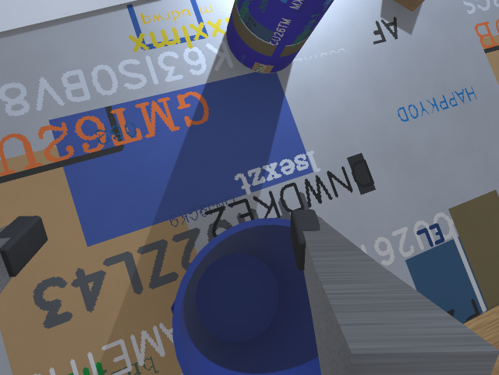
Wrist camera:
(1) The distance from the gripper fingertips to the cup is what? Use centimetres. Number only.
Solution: 12.1
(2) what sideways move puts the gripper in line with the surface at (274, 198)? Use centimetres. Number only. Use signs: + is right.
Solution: 4.6
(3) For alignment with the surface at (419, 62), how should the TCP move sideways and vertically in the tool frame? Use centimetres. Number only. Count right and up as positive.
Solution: [16.8, 3.0]
